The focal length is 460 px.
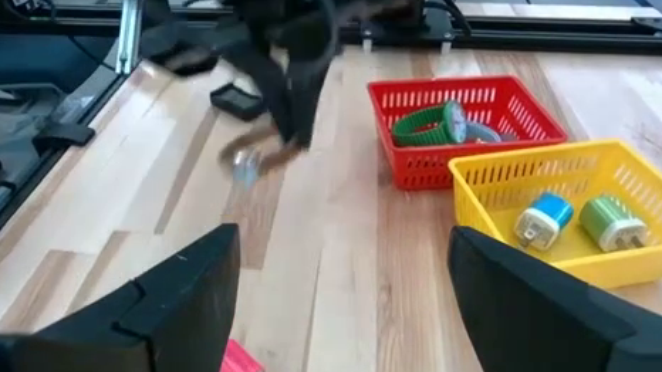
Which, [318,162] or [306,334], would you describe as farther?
[318,162]

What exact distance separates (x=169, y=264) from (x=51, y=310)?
0.306m

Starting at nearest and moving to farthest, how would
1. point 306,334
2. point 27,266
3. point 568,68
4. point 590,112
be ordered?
point 306,334
point 27,266
point 590,112
point 568,68

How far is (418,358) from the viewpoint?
0.307m

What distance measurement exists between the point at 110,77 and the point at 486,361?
60.2cm

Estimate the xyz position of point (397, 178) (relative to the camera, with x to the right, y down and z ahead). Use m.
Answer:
(0.058, -0.007, 0.412)

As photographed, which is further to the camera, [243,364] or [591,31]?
[591,31]

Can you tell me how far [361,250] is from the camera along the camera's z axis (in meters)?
0.374

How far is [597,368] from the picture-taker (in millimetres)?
63

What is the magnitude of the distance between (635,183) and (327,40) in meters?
0.275

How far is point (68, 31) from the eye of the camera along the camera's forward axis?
67.8 cm

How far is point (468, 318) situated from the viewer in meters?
0.098

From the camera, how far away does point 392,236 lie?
1.263ft

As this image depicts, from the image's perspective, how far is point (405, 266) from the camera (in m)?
0.363

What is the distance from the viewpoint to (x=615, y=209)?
0.369 m

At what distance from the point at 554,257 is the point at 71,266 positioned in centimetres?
37.7

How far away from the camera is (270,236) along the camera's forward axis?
1.250 ft

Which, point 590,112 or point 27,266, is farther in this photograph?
point 590,112

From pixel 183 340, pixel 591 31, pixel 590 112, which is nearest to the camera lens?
pixel 183 340

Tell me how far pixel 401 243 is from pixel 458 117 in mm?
138

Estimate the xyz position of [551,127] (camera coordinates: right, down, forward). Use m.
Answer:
(0.192, -0.052, 0.411)

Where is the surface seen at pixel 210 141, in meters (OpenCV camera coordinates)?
(-0.127, -0.047, 0.476)

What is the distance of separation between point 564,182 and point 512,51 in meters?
0.305
